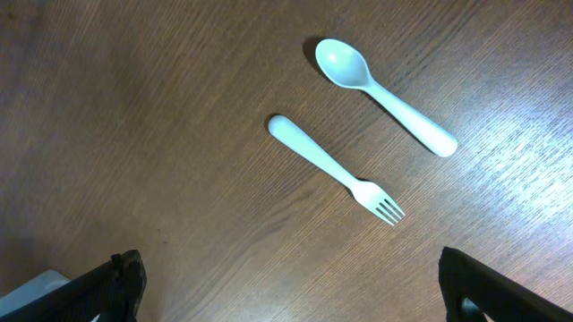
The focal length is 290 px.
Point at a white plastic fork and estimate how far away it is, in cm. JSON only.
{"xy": [369, 193], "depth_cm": 29.2}
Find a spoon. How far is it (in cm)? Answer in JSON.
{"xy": [341, 61], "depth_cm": 25.9}
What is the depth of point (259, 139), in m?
0.29
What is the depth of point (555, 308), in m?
0.06
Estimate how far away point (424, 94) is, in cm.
26.8
